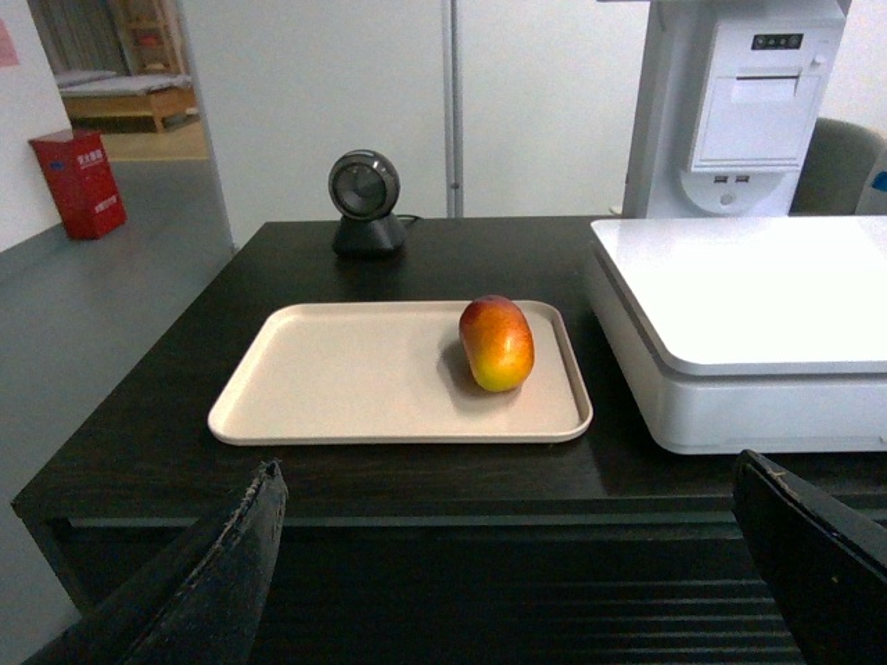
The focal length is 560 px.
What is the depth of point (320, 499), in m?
0.384
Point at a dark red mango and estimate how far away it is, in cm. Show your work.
Position in the image: (498, 344)
Opposite edges: (465, 354), (532, 333)
Apparent span = √((532 − 465)² + (354 − 333)²) = 70 px
True span ≈ 5.9 cm
Depth = focal length × true span ÷ apparent span = 560 × 5.9 ÷ 70 = 47.2 cm
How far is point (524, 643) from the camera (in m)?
0.435
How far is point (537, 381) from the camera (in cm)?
48.8
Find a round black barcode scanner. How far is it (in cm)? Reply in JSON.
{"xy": [365, 201], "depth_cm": 72.7}
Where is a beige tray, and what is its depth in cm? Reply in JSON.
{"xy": [361, 381], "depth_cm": 49.6}
